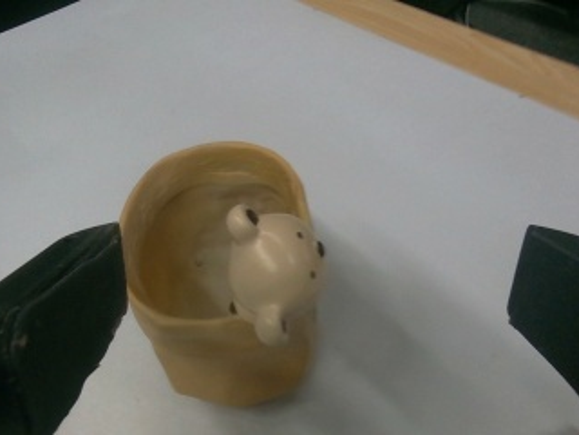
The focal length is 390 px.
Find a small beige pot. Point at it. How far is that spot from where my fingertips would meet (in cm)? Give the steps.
Where the fingertips would meet: at (307, 240), depth ≈ 11.2 cm
Small beige pot: at (227, 370), depth ≈ 13.8 cm
Ahead = object depth - fingertip depth = 13.8 - 11.2 = 2.6 cm
Right of the fingertips ≈ -2.6 cm
Down from the fingertips ≈ 4.7 cm
Distance = √(ahead² + right² + down²) = √(2.6² + (-2.6)² + 4.7²) = 6.0 cm
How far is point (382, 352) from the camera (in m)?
0.18
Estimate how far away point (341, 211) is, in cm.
23.3
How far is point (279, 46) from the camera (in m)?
0.34
